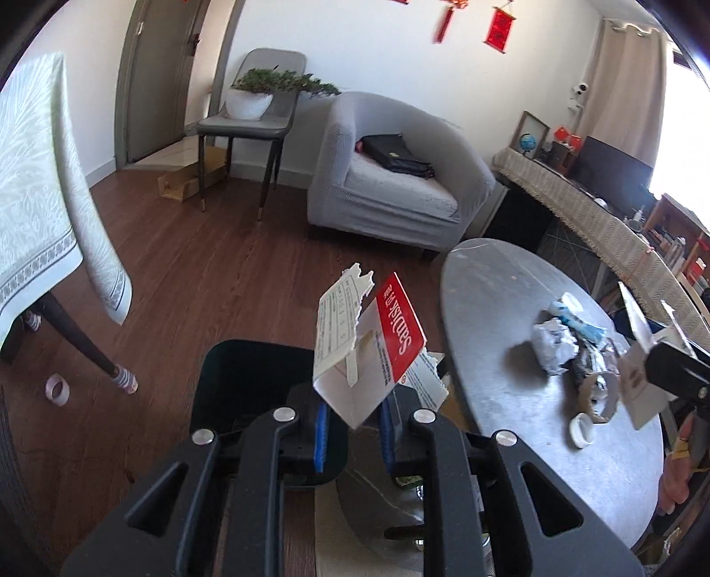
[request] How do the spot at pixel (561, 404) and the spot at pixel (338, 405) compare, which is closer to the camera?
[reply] spot at pixel (338, 405)
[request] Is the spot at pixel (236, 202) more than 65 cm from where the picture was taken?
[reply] Yes.
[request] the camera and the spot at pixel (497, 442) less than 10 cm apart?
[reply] Yes.
